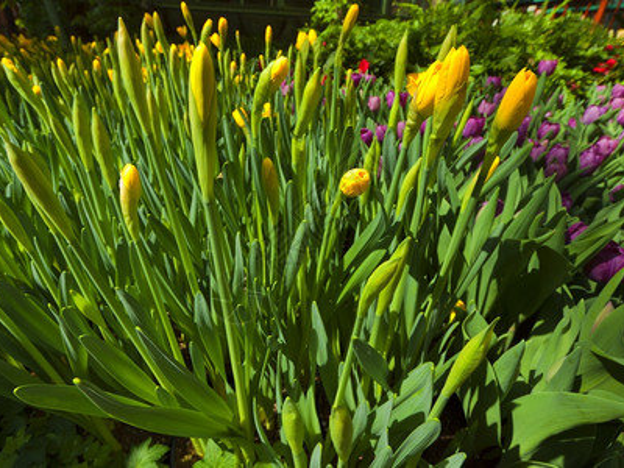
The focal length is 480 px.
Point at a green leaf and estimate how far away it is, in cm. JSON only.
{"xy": [158, 417], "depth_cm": 25.5}
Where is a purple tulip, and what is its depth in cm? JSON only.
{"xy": [610, 262], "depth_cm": 42.0}
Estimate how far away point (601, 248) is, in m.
0.42
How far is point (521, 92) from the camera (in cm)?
23.3
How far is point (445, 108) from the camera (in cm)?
23.9
